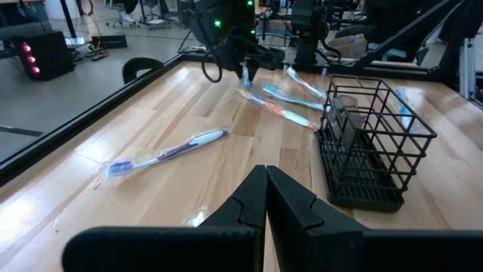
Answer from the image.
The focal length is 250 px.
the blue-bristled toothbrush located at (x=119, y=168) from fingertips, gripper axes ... 0.16m to the left / 0.08m down / 0.17m forward
